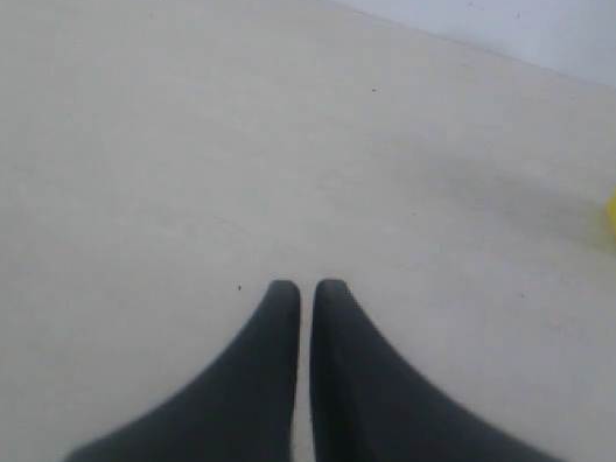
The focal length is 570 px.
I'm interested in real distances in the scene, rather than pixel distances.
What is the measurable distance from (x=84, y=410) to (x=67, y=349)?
1.26 inches

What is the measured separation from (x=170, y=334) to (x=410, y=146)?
260 millimetres

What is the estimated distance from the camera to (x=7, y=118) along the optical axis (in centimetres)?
37.7

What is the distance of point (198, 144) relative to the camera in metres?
0.404

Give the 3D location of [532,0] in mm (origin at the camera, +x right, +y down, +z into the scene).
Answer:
(238, -244, 596)

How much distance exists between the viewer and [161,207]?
13.83 inches

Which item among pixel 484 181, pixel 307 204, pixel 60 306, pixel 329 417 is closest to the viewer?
pixel 329 417

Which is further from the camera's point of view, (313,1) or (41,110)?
(313,1)

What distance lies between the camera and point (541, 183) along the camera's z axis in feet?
1.542

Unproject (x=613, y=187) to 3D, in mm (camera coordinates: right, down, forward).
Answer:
(260, -38, 490)

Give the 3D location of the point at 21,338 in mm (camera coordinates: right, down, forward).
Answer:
(-132, 49, 272)

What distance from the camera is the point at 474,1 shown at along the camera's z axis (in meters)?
0.608

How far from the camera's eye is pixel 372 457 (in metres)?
0.058

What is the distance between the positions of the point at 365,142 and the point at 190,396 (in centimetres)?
39.5

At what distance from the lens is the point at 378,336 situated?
3.60 inches

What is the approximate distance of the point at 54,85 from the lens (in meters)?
0.413

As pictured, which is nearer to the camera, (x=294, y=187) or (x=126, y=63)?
(x=294, y=187)

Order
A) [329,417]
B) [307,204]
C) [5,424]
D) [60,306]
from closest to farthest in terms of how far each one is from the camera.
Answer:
[329,417], [5,424], [60,306], [307,204]

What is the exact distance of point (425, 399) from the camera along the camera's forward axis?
0.074m

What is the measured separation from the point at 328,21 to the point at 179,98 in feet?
0.783

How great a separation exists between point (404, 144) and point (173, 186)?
0.197 m

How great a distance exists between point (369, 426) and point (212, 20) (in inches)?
21.16
